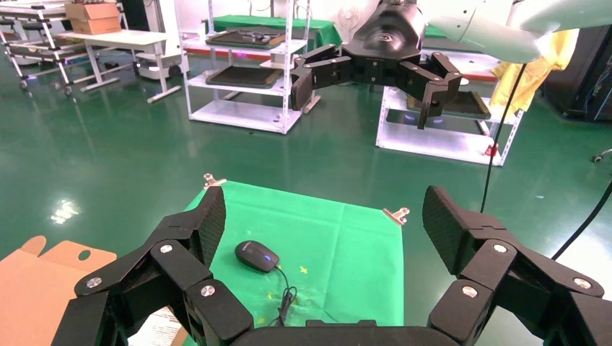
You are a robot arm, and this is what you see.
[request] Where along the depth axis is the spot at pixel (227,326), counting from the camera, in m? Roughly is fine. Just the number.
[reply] 0.07
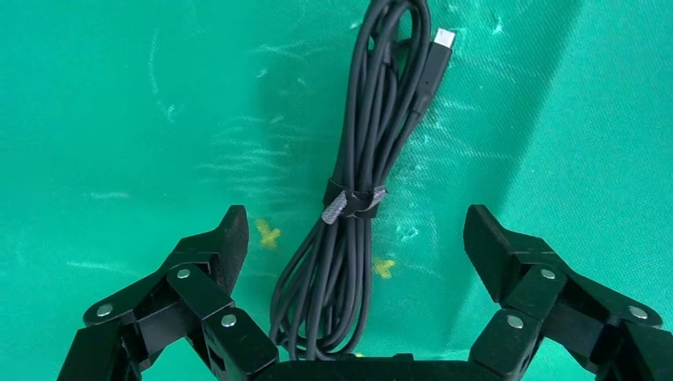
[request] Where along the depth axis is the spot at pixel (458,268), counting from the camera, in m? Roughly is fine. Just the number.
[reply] 0.21
